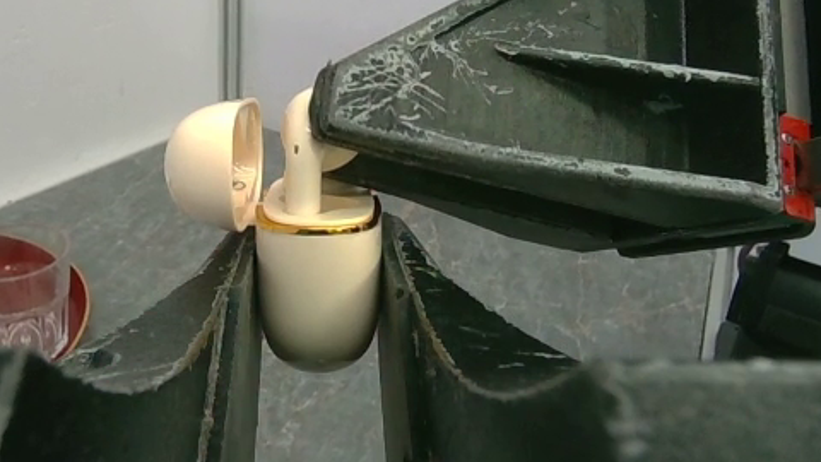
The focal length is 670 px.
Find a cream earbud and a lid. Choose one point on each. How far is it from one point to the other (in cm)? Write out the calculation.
Cream earbud: at (318, 225), depth ≈ 10.9 cm
Lid: at (216, 148), depth ≈ 11.1 cm
Gap in the image plane ≈ 2.1 cm
Depth gap = 11.1 − 10.9 = 0.2 cm
Straight-line distance = √(gap in the image plane² + depth gap²) = √(2.1² + 0.2²) = 2.1 cm
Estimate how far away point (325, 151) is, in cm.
11.6
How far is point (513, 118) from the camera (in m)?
0.120
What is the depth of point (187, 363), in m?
0.073
